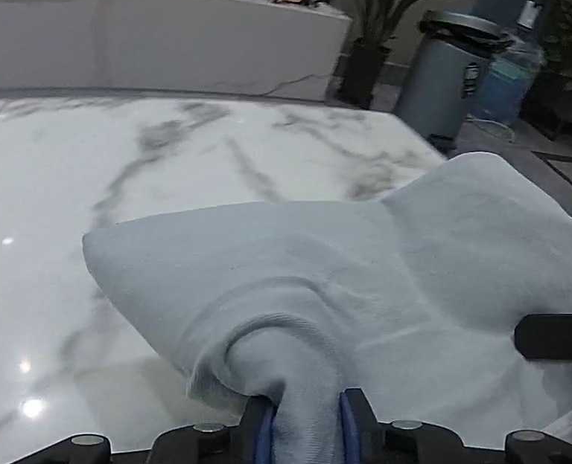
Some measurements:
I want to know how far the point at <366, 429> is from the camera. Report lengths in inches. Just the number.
4.3
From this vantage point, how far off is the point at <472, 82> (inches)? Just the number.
68.8
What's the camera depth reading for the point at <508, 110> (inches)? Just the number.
91.1
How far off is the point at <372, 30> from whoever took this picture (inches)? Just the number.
73.9
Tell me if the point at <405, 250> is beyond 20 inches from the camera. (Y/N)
N
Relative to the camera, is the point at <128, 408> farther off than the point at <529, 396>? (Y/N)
Y
